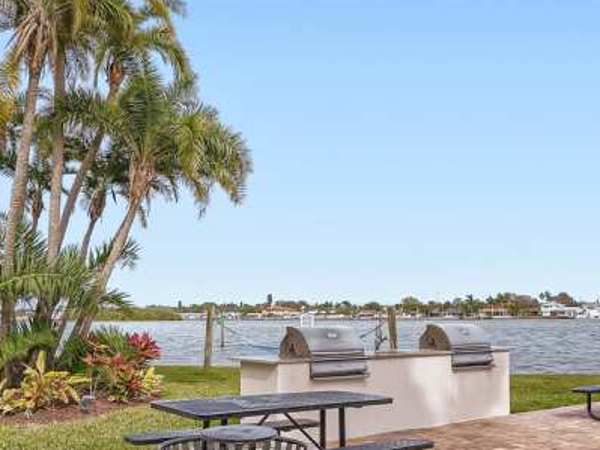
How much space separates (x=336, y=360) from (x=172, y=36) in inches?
307

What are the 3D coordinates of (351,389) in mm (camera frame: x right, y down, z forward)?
(584, 1904, 7833)

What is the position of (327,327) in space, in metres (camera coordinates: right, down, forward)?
(0.31, 1.21, 7.95)

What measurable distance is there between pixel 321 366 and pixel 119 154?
299 inches

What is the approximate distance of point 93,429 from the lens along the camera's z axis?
8.19 meters

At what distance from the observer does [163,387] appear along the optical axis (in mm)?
12531

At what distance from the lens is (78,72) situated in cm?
1266

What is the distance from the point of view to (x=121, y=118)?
12273 millimetres

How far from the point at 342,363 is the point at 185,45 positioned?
8152mm

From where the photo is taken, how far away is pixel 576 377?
17.0 meters

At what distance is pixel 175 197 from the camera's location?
560 inches

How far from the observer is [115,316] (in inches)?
438

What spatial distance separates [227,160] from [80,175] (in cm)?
272

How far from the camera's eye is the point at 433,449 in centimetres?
705

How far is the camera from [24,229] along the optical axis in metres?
10.9

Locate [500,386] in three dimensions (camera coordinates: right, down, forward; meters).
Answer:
(2.74, 2.23, 9.36)
